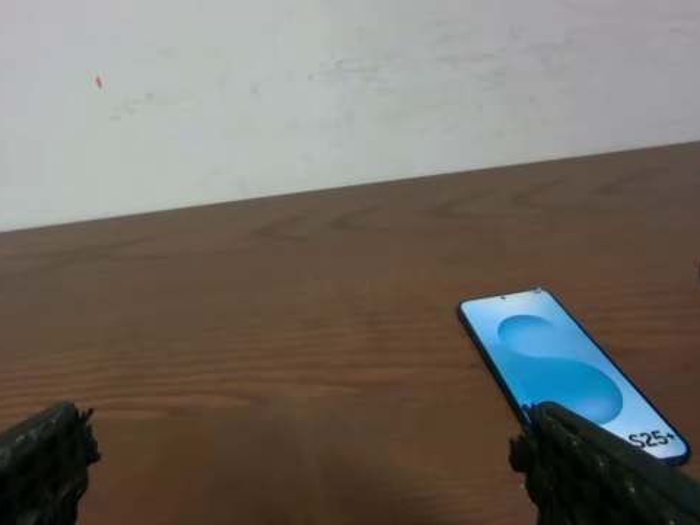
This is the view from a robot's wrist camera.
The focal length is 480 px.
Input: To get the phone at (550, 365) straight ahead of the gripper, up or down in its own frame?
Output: down
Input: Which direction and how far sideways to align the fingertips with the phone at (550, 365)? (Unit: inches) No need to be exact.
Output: 6 inches right
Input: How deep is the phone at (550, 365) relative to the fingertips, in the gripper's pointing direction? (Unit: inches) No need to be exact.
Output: ~7 inches
